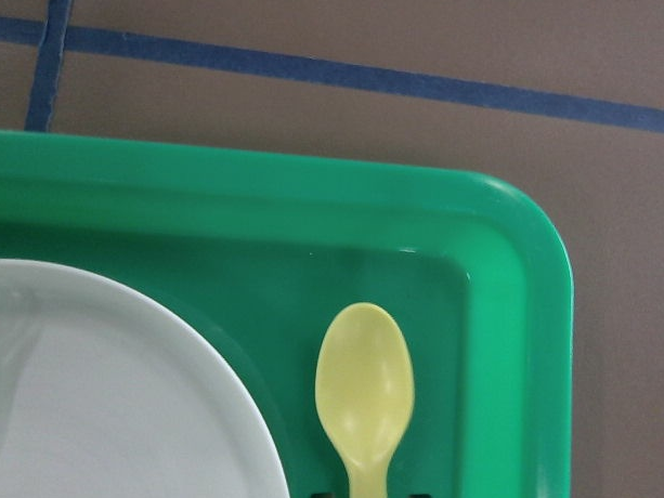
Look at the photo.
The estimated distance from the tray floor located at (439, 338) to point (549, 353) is 40 mm.
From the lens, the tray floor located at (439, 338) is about 188 mm away.
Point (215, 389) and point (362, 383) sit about 49 mm from each other.
